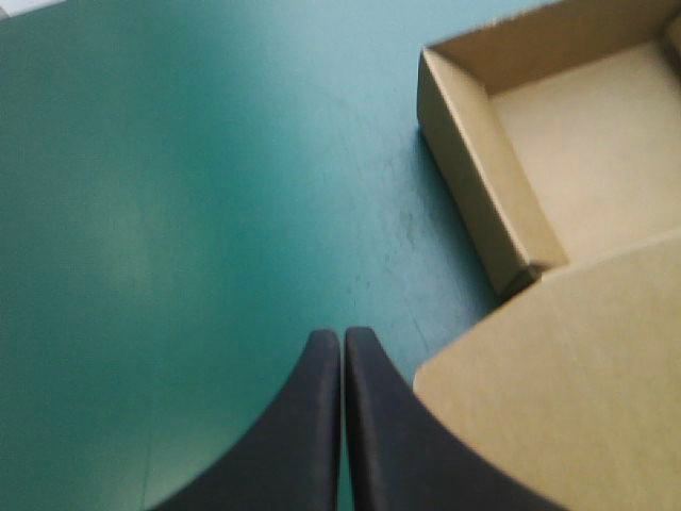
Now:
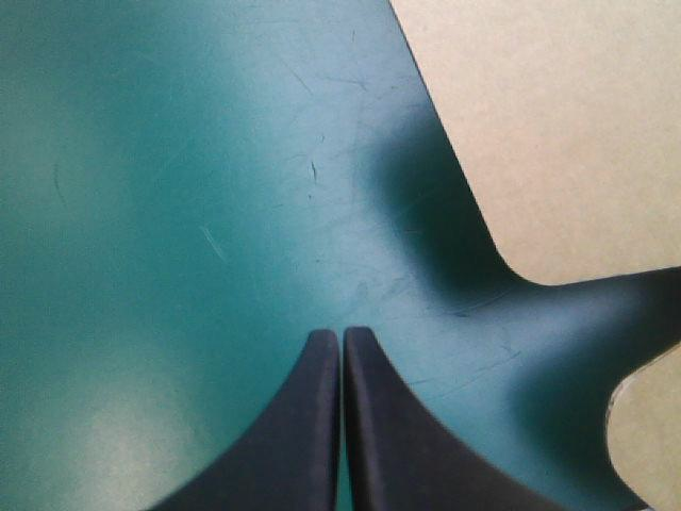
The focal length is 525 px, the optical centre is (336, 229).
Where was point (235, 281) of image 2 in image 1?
out of view
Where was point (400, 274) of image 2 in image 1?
out of view
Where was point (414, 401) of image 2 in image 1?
on the gripper
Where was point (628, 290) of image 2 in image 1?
out of view
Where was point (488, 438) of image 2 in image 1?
out of view
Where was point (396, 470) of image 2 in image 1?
on the gripper
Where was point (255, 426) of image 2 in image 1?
on the gripper
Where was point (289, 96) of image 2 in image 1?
hidden
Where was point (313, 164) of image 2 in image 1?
hidden
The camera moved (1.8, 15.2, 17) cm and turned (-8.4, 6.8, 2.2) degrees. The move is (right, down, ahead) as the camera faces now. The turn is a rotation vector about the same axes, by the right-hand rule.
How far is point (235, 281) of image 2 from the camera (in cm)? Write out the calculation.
Match in image 1: out of view, so can't triangulate
Estimated depth ≈ 22.3 cm
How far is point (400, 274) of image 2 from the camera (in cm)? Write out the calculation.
Match in image 1: out of view, so can't triangulate
Estimated depth ≈ 22.0 cm
